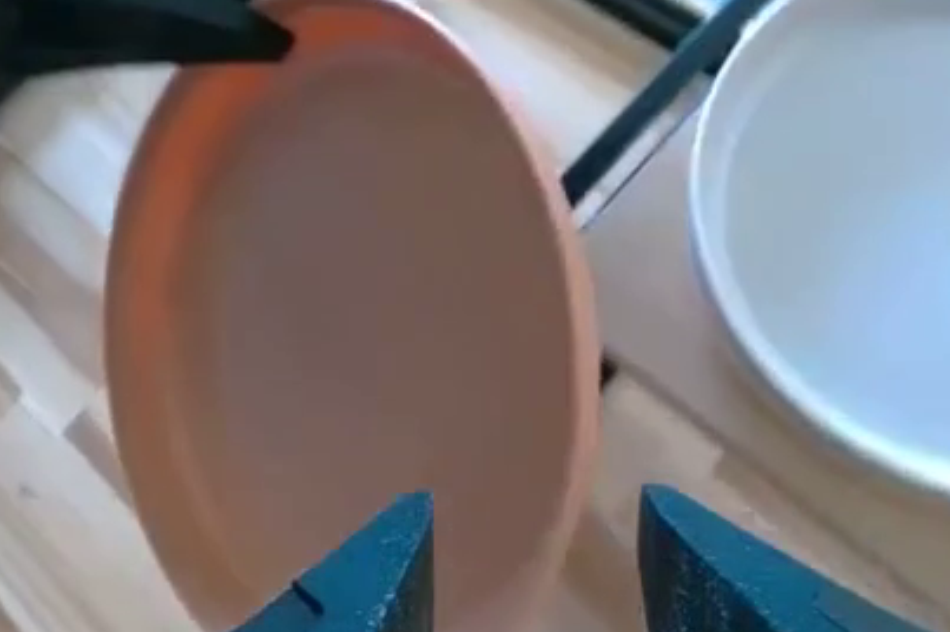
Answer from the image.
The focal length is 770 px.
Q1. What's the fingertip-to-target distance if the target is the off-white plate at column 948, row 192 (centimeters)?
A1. Approximately 22.8 centimeters.

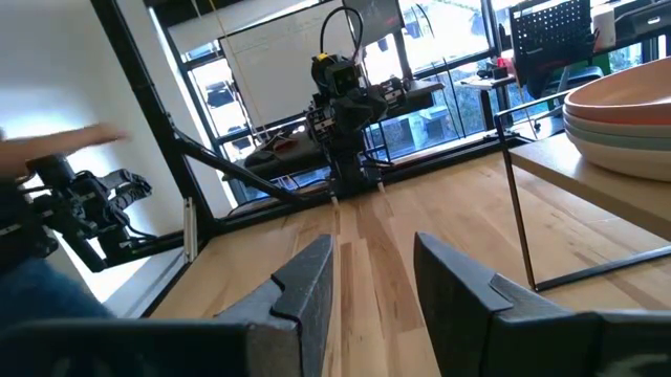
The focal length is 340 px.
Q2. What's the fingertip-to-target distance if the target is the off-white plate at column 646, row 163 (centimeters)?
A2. Approximately 17.3 centimeters.

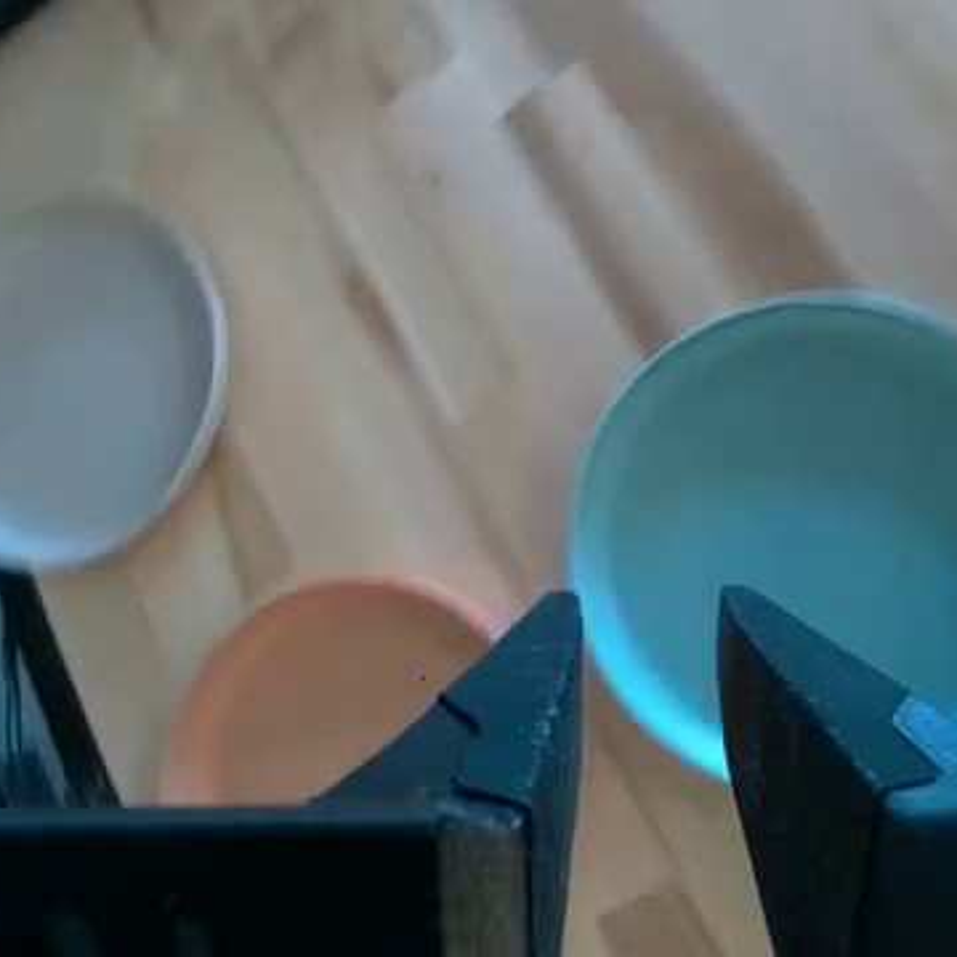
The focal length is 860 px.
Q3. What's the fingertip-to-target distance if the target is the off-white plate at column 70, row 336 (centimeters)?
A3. Approximately 44.0 centimeters.

